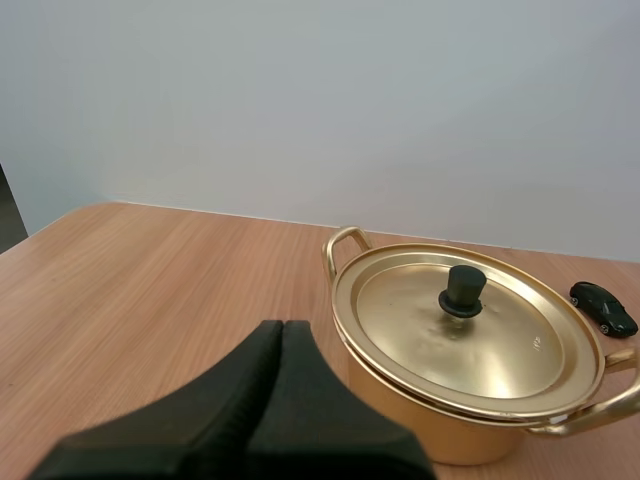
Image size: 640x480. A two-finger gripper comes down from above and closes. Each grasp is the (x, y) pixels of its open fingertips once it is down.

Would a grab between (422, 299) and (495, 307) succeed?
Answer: Yes

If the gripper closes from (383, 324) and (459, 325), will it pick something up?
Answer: No

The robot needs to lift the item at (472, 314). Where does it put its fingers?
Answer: [[403, 304], [518, 314]]

